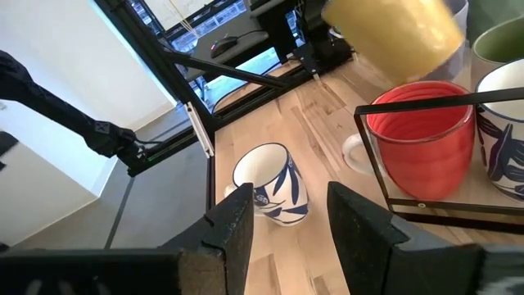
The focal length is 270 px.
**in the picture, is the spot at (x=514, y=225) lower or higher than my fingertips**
Lower

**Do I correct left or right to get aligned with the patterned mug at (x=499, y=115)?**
Right

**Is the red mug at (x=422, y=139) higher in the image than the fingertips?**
Yes

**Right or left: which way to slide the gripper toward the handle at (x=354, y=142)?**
Right

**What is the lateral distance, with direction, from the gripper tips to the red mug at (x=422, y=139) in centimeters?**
11.6 cm to the right

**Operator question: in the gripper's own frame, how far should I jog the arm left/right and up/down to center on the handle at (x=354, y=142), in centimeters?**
7.7 cm to the right, 3.3 cm down

